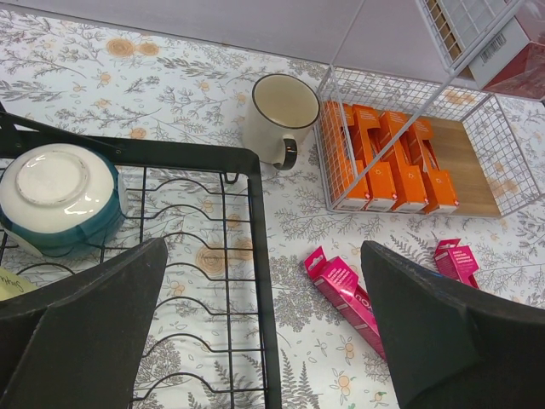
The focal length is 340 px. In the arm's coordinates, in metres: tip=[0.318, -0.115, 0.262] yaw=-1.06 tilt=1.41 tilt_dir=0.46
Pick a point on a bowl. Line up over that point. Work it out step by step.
Bowl: pixel (63, 195)
Where the gripper would land: (201, 334)
Gap right in the image ≈ -0.140 m
Gap up in the image ≈ 0.094 m
Image right, in the arm's axes = (cos(yaw), sin(yaw)) = (cos(-1.06), sin(-1.06)) = (0.489, -0.872)
Image up, in the arm's axes = (-sin(yaw), cos(yaw)) = (0.872, 0.489)
Move = gap right * image right + gap up * image up = -0.140 * (0.489, -0.872) + 0.094 * (0.872, 0.489) = (0.014, 0.168) m
Goal = tip + move = (0.318, -0.115) + (0.014, 0.168) = (0.332, 0.053) m
Length of the move = sqrt(0.014^2 + 0.168^2) = 0.169 m
Already lined up (within 0.02 m)? 0.169 >= 0.02, so no
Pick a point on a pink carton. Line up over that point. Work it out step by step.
Pink carton: pixel (455, 260)
Where the gripper would land: (201, 334)
Gap right in the image ≈ 0.317 m
Gap up in the image ≈ 0.100 m
Image right, in the arm's axes = (cos(yaw), sin(yaw)) = (cos(-1.06), sin(-1.06)) = (0.489, -0.872)
Image up, in the arm's axes = (-sin(yaw), cos(yaw)) = (0.872, 0.489)
Move = gap right * image right + gap up * image up = 0.317 * (0.489, -0.872) + 0.100 * (0.872, 0.489) = (0.242, -0.228) m
Goal = tip + move = (0.318, -0.115) + (0.242, -0.228) = (0.560, -0.343) m
Length of the move = sqrt(0.242^2 + (-0.228)^2) = 0.332 m
Already lined up (within 0.02 m)? 0.332 >= 0.02, so no
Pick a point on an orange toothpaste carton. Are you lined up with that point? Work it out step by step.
Orange toothpaste carton: pixel (366, 129)
Where the gripper would land: (201, 334)
Gap right in the image ≈ 0.204 m
Gap up in the image ≈ 0.281 m
Image right, in the arm's axes = (cos(yaw), sin(yaw)) = (cos(-1.06), sin(-1.06)) = (0.489, -0.872)
Image up, in the arm's axes = (-sin(yaw), cos(yaw)) = (0.872, 0.489)
Move = gap right * image right + gap up * image up = 0.204 * (0.489, -0.872) + 0.281 * (0.872, 0.489) = (0.345, -0.040) m
Goal = tip + move = (0.318, -0.115) + (0.345, -0.040) = (0.663, -0.155) m
Length of the move = sqrt(0.345^2 + (-0.040)^2) = 0.347 m
Lined up (within 0.02 m)? 0.347 >= 0.02, so no
